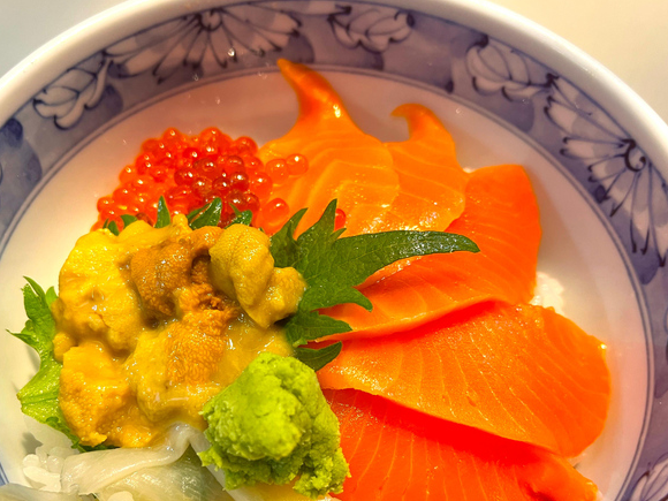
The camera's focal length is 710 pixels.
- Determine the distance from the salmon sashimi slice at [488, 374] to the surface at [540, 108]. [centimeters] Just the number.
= 6.1
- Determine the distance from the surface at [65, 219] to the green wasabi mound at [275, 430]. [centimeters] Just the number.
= 8.3
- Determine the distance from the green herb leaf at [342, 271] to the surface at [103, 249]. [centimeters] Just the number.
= 4.7
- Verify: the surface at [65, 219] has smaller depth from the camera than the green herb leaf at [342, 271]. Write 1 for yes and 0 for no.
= 0
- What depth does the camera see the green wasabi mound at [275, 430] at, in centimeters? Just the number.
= 11.2
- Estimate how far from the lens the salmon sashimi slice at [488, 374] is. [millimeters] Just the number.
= 141
